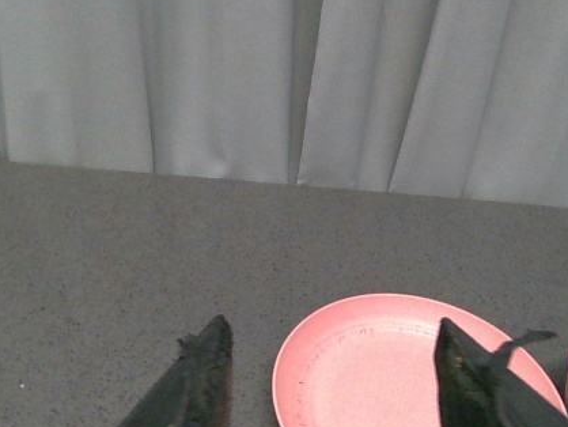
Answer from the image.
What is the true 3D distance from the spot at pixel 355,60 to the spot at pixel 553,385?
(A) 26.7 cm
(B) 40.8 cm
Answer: (B)
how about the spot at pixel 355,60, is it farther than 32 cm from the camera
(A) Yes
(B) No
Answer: (A)
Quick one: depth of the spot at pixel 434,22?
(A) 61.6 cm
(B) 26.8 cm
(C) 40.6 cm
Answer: (A)
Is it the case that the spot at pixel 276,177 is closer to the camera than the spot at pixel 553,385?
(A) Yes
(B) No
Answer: (B)
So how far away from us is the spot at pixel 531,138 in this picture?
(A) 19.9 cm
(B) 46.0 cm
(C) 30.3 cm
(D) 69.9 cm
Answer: (D)
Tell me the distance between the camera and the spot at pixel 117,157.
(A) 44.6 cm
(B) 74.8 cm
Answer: (B)
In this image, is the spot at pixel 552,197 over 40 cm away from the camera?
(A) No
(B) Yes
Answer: (B)
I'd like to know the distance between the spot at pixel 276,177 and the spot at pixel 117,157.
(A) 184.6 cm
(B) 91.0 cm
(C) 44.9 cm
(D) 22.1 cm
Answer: (D)
